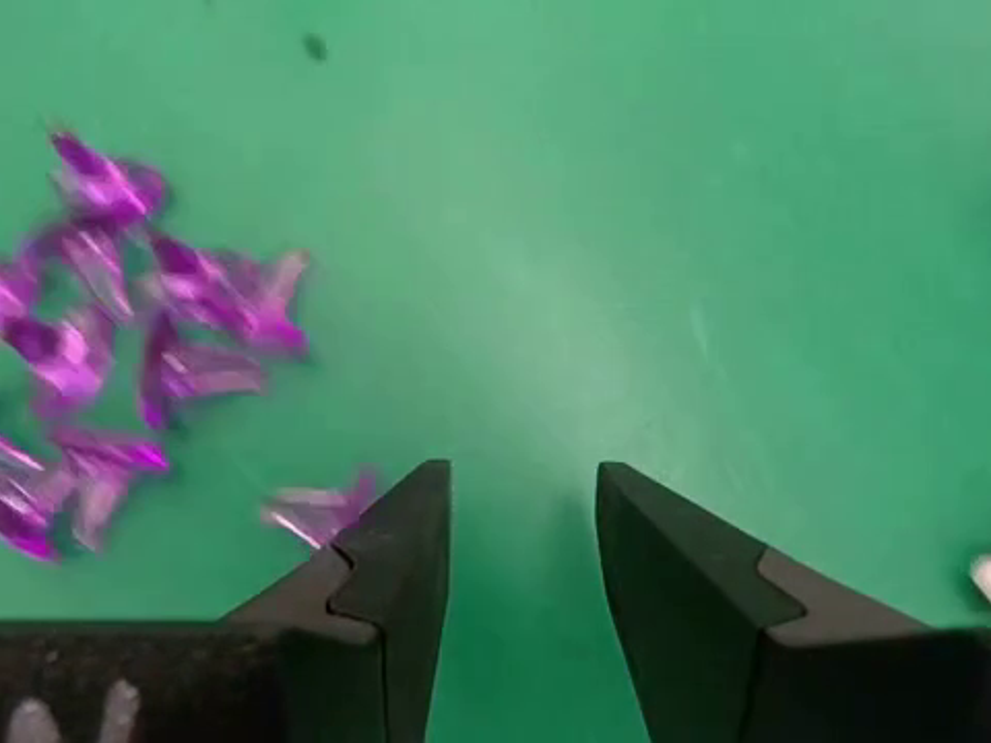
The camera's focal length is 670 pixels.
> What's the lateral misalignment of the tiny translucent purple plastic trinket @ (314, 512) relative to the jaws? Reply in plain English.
From here, 0.038 meters to the left.
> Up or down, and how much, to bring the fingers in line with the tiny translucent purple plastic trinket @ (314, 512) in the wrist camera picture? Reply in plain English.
The tiny translucent purple plastic trinket @ (314, 512) is 0.013 meters down.
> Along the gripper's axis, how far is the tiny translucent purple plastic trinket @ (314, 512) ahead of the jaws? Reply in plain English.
The tiny translucent purple plastic trinket @ (314, 512) is 0.014 meters ahead.
